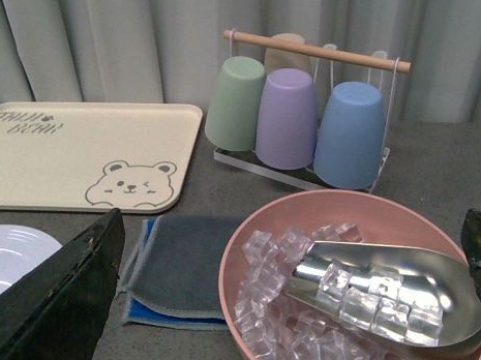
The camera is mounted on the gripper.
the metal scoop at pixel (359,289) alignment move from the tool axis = 7.6 centimeters right; 19.8 centimeters down
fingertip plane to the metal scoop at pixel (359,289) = 13.7 centimeters
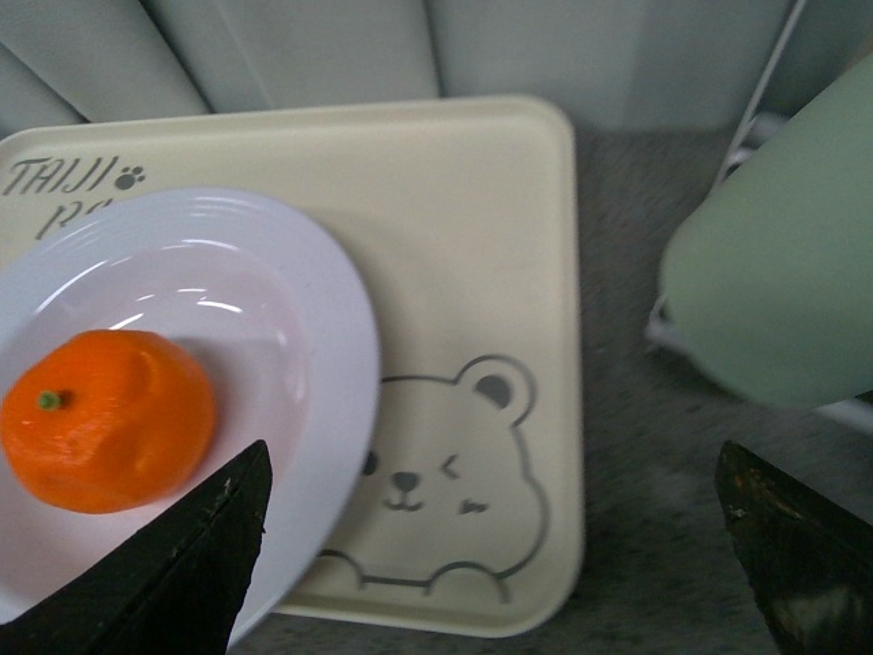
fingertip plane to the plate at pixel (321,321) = 12.9 centimeters
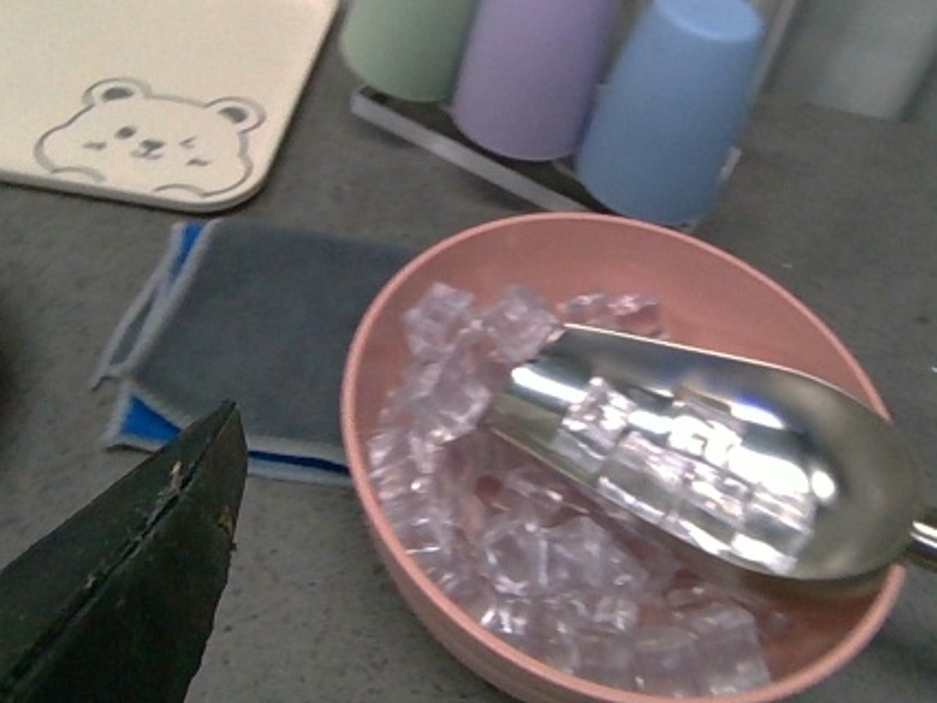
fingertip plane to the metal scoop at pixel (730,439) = 15.7 centimeters
